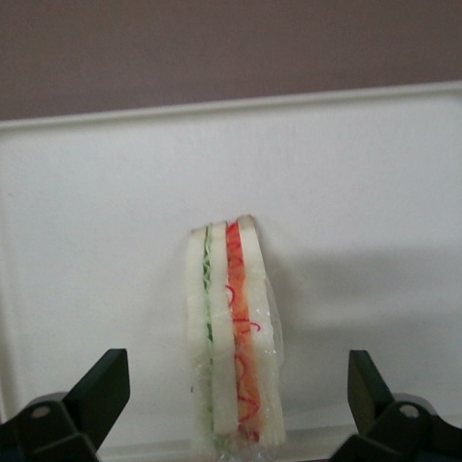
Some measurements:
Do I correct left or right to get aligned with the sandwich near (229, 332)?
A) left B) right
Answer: A
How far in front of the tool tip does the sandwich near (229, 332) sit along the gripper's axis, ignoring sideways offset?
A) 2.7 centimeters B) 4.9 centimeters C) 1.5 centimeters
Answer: B
